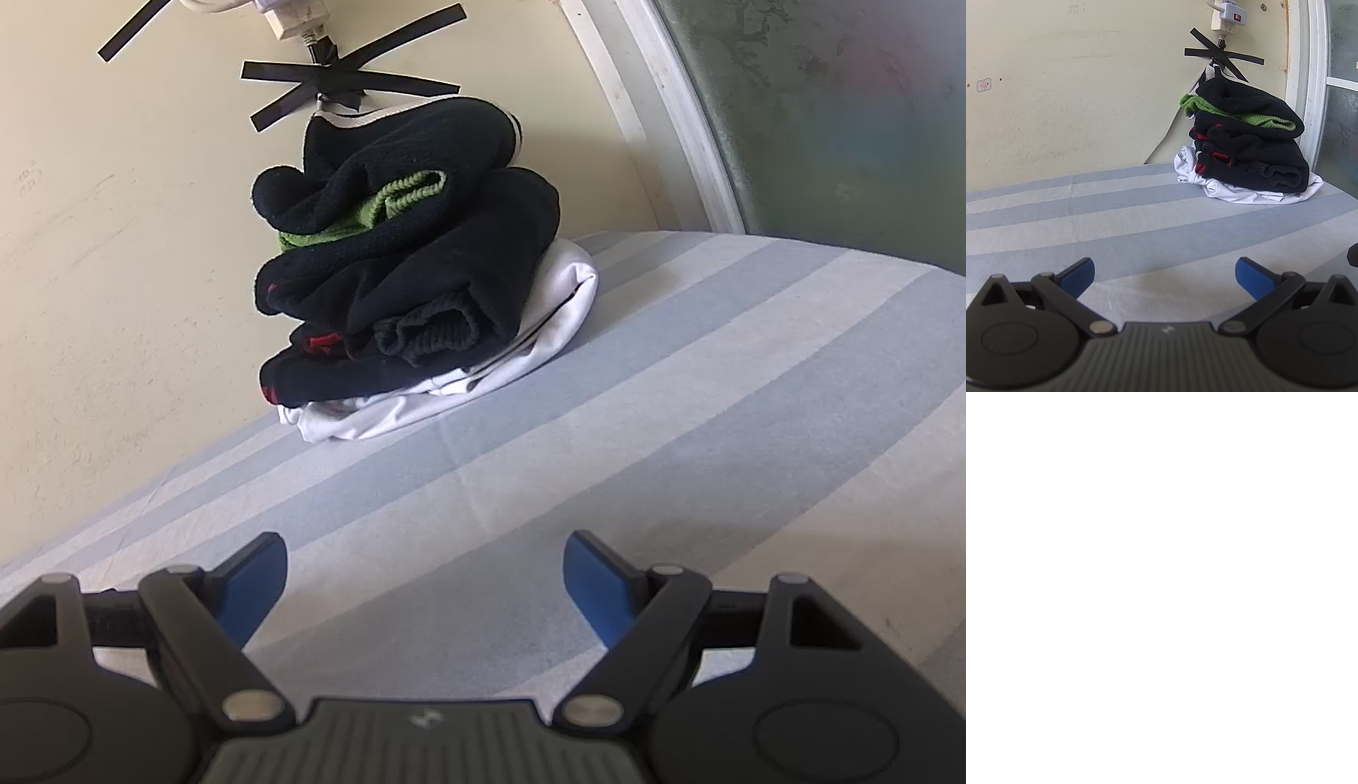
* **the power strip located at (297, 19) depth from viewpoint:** 38.5 centimeters
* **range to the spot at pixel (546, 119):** 45.9 centimeters
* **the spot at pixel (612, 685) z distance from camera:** 6.3 centimeters
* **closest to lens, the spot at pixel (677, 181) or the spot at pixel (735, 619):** The spot at pixel (735, 619)
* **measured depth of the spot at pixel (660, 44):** 45.0 centimeters
